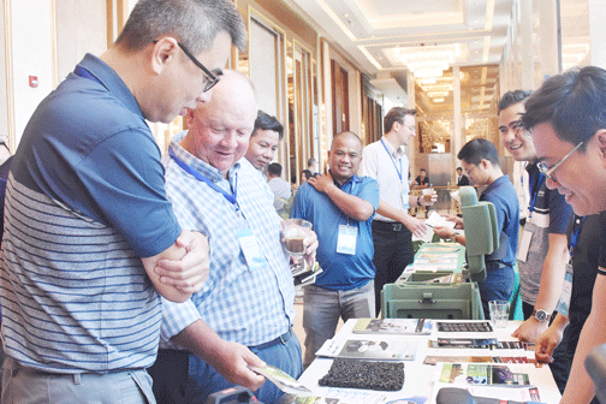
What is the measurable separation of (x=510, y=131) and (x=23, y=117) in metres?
3.37

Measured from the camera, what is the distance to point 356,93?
51.6ft

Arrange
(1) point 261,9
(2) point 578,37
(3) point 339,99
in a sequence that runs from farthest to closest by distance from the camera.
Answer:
(3) point 339,99 > (1) point 261,9 > (2) point 578,37

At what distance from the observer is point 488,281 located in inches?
118

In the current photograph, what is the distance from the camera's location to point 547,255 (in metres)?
2.11

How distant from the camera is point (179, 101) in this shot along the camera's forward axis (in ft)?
3.72

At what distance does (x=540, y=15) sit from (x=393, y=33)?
6.53 metres

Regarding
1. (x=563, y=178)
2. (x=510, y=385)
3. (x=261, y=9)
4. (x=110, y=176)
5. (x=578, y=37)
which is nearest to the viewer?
(x=110, y=176)

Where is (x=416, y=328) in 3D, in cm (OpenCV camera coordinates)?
(49, 55, 231)

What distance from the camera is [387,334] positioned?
2.25 m

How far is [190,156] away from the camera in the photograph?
5.58 feet

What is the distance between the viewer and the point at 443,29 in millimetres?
11546

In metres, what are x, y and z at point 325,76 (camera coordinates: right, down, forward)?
(0.51, -2.83, 12.19)

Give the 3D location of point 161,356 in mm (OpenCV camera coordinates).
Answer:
(-410, 450, 1588)

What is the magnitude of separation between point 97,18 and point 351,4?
5971 mm

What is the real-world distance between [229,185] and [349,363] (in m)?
0.72

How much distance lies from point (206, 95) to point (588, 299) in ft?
4.15

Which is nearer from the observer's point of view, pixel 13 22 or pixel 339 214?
pixel 339 214

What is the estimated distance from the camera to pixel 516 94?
8.60 feet

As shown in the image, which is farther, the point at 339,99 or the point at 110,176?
the point at 339,99

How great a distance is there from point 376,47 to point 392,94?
26.8 feet

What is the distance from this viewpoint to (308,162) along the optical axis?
1033cm

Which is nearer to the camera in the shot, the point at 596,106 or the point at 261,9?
the point at 596,106
